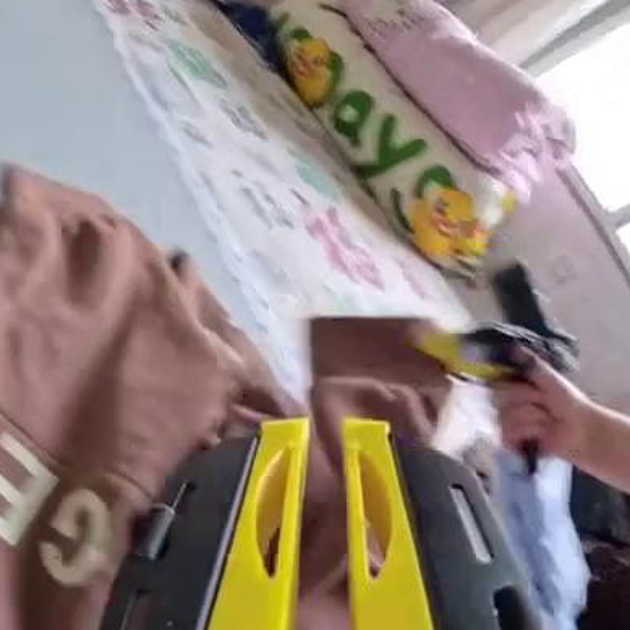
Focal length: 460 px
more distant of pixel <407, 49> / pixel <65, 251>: Pixel <407, 49>
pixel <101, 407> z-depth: 29 cm
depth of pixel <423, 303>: 113 cm
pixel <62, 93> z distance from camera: 51 cm
